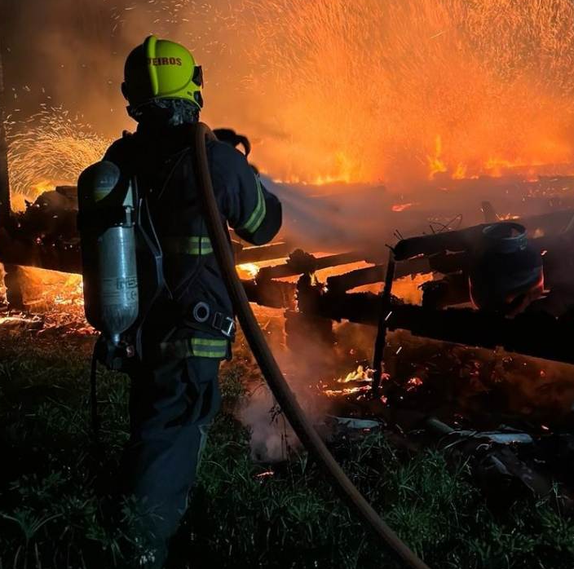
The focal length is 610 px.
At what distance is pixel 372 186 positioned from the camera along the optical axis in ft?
45.7

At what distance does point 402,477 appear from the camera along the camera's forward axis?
365 cm

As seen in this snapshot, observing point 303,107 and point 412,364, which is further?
point 303,107

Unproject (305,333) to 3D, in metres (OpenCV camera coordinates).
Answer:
(0.20, 0.54, 6.69)

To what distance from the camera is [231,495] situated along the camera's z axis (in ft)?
11.7

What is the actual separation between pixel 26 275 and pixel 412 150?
10.3 m

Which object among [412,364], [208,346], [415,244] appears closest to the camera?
[208,346]

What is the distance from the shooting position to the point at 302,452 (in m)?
4.52

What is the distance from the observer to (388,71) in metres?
16.2

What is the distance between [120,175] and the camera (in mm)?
3067

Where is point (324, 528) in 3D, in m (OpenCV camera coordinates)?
(0.20, 1.29, 3.20)

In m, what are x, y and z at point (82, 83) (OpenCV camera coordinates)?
(-5.20, -5.12, 15.51)

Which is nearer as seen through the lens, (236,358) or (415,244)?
(415,244)

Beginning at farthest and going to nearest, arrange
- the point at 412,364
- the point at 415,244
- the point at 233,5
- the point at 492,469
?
the point at 233,5
the point at 412,364
the point at 415,244
the point at 492,469

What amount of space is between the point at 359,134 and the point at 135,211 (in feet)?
45.9

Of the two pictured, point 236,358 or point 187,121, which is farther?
point 236,358

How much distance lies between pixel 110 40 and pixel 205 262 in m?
14.2

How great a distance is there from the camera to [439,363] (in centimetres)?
644

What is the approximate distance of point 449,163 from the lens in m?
16.3

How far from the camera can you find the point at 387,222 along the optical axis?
402 inches

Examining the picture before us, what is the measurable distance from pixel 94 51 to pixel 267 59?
173 inches

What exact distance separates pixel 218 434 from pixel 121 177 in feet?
7.46

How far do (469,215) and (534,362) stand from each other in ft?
19.4
